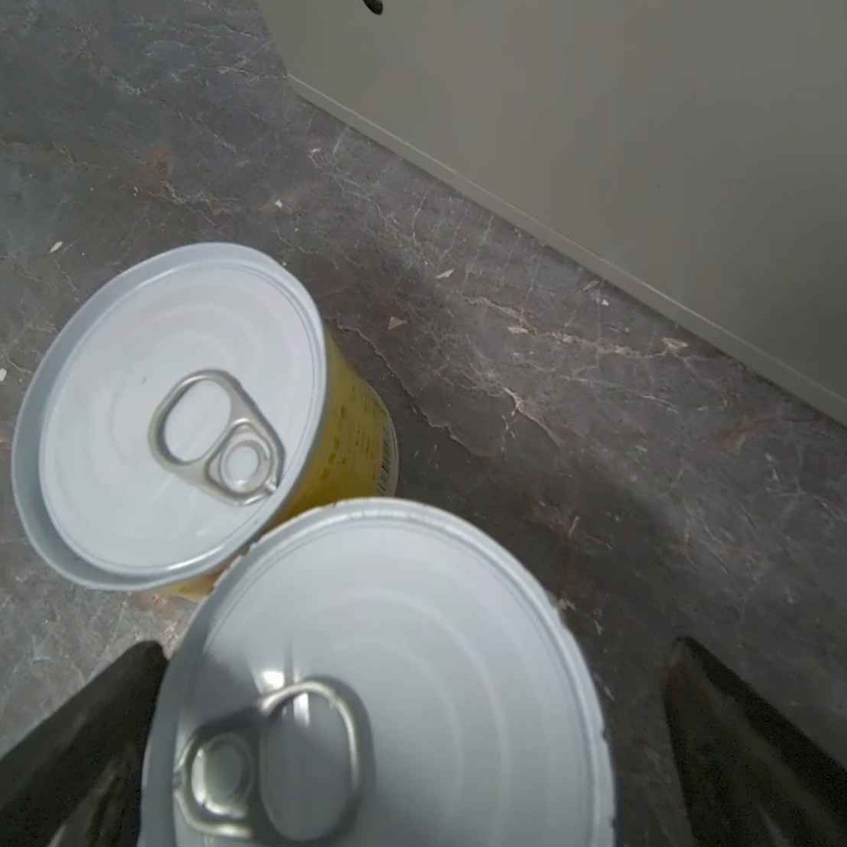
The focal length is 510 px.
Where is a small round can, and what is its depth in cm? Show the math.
Pixel: (201, 418)
Opposite edges: (18, 509), (333, 343)
Size in pixels = √((333 - 18)² + (509 - 343)²) = 356 px
Physical size ≈ 7.5 cm
Distance from the camera = focal length · physical size / size in pixels = 510 · 7.5 / 356 = 10.7 cm
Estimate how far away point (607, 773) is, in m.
0.073
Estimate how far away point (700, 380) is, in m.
0.151
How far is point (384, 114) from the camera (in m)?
0.192
